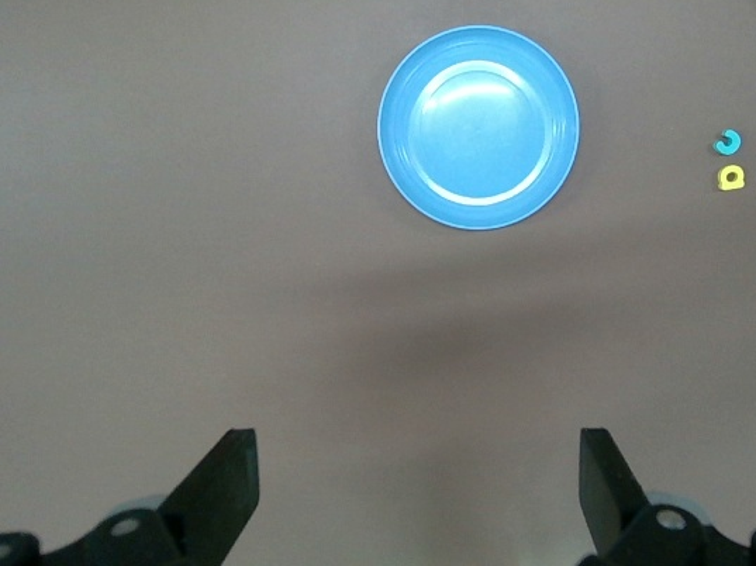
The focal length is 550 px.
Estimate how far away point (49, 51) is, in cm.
54.4
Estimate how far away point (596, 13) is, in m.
0.54
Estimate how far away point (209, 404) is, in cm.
60.6
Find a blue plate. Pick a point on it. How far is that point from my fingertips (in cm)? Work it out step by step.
Where the fingertips would meet: at (420, 440), depth ≈ 16.4 cm
Blue plate: at (480, 111), depth ≈ 55.1 cm
Ahead = object depth - fingertip depth = 55.1 - 16.4 = 38.7 cm
Right of the fingertips ≈ 3.6 cm
Down from the fingertips ≈ -18.6 cm
Straight-line distance = √(ahead² + right² + down²) = √(38.7² + 3.6² + (-18.6)²) = 43.1 cm
